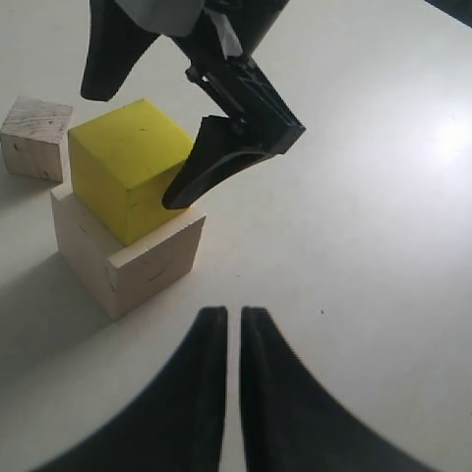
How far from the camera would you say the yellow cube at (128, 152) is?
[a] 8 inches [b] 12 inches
b
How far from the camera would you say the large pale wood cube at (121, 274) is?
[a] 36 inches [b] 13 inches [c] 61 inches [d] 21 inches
b
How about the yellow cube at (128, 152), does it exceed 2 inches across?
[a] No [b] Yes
b
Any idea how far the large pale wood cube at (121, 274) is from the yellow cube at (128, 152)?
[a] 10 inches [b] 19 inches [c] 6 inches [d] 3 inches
d
